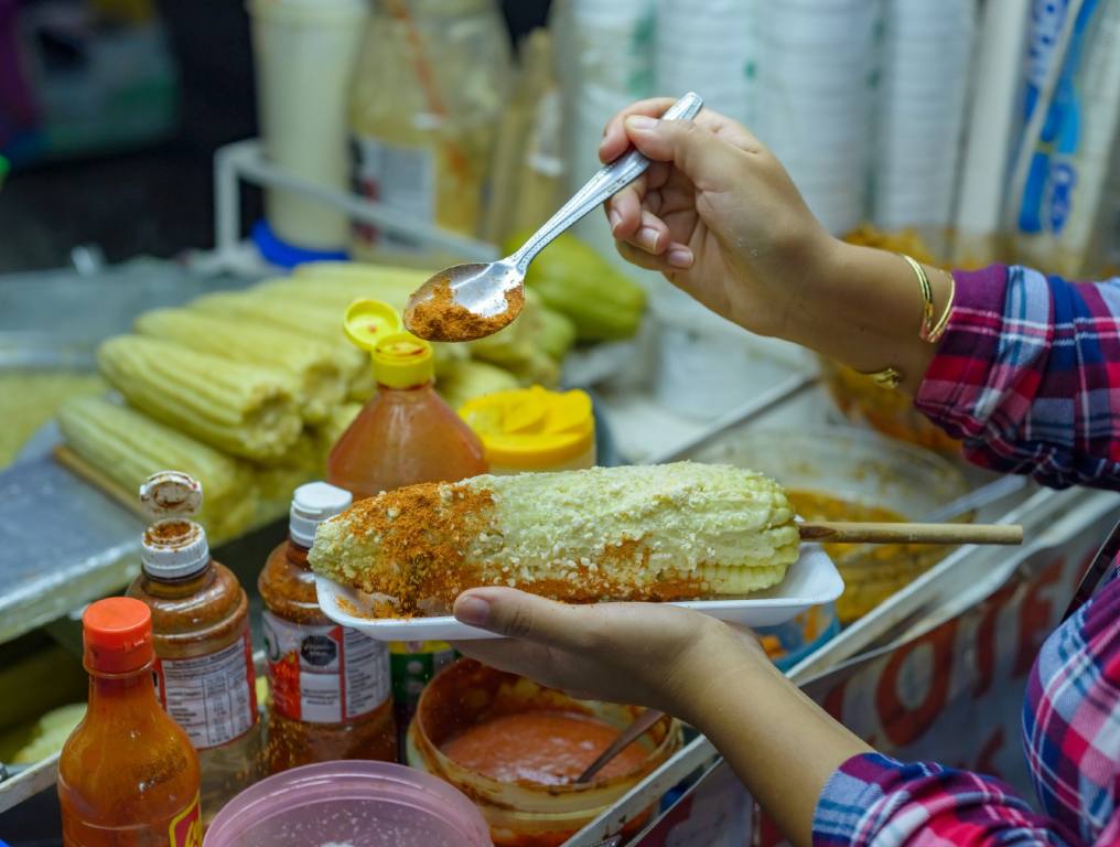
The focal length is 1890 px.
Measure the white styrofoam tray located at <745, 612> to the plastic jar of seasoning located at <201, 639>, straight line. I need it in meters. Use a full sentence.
In the real scene, the white styrofoam tray located at <745, 612> and the plastic jar of seasoning located at <201, 639> are separated by 0.23 meters, point to point.
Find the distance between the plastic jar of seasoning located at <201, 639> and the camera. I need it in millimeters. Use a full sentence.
Seen from the camera, the plastic jar of seasoning located at <201, 639> lies at a depth of 809 millimeters.
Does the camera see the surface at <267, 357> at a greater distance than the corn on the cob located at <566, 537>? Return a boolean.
True
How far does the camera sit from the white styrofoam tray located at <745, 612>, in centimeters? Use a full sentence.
The camera is separated from the white styrofoam tray located at <745, 612> by 79 centimeters.
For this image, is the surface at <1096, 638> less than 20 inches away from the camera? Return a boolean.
False
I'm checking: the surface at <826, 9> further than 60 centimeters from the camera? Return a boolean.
True
